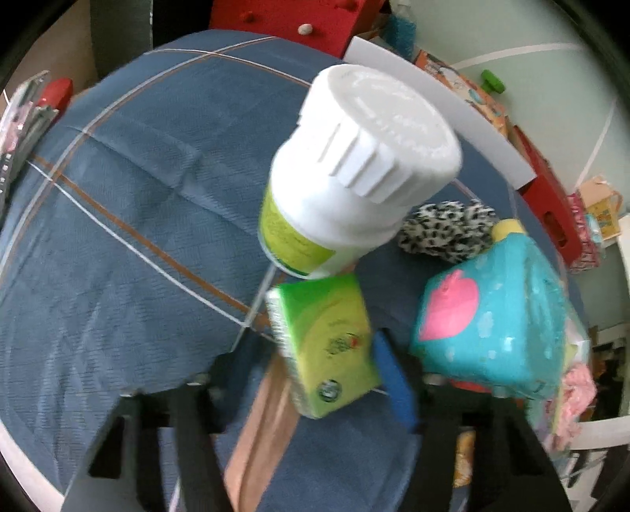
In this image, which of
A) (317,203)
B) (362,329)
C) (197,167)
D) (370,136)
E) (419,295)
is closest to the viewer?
(370,136)

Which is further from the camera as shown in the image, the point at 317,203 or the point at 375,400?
the point at 375,400

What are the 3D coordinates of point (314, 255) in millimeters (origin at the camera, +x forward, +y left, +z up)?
(97, 0, 7)

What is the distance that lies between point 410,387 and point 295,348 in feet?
0.167

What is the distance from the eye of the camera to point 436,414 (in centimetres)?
5.7

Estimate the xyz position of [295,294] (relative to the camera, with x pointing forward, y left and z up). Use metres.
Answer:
(0.105, 0.008, -0.010)

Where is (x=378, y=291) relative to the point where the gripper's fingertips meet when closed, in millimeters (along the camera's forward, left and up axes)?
(16, -40, 22)

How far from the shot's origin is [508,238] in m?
0.090

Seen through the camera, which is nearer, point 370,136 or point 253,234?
point 370,136

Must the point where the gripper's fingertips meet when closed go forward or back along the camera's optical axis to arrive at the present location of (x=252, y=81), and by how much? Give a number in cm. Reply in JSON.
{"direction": "forward", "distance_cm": 4.1}

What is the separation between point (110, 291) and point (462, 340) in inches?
7.30

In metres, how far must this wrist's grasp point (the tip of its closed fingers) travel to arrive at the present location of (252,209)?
0.080

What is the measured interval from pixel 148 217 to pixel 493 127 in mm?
472

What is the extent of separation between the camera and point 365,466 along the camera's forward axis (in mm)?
109

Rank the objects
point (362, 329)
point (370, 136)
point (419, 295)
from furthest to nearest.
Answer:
1. point (419, 295)
2. point (362, 329)
3. point (370, 136)

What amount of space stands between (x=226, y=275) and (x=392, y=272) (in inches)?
4.04

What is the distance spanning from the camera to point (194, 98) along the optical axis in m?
0.148

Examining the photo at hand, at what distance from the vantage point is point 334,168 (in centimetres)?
5.8

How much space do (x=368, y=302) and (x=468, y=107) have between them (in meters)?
0.374

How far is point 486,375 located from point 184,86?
29.6 centimetres

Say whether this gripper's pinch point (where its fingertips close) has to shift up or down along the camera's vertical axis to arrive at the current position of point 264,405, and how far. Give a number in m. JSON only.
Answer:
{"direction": "down", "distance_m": 0.033}

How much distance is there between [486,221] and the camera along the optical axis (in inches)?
5.46

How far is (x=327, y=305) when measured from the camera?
0.358 ft

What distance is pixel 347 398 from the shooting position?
0.335 feet

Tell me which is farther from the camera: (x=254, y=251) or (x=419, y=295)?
(x=419, y=295)

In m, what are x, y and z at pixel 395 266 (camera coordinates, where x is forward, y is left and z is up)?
(0.156, -0.055, 0.003)

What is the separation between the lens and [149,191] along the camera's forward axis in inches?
4.77
